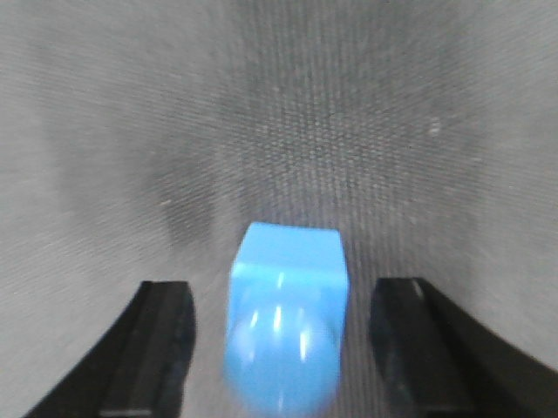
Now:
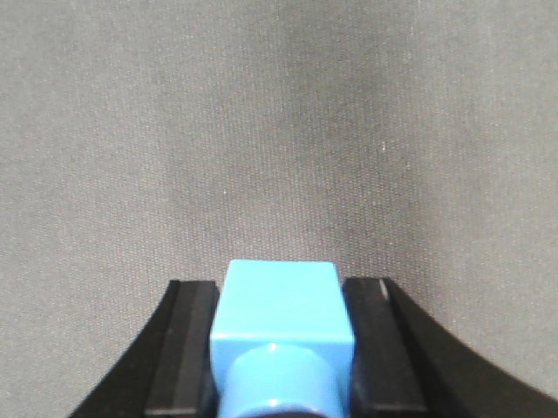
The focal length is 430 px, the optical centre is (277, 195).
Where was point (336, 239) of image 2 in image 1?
hidden
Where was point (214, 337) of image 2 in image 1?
moved
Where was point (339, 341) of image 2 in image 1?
moved
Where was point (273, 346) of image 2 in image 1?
moved
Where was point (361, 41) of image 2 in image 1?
out of view
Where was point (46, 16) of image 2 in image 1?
out of view
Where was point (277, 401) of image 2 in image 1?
moved
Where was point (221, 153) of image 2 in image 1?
[132, 148]
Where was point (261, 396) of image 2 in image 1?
moved
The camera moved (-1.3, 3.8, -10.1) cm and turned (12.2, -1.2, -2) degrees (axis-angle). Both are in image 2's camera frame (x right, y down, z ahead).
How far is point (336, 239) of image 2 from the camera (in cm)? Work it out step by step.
Match in image 1: hidden, so can't triangulate
Estimated depth ≈ 23.9 cm
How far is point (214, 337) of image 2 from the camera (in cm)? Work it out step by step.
Match in image 1: it moved, so can't triangulate
Estimated depth ≈ 8.4 cm
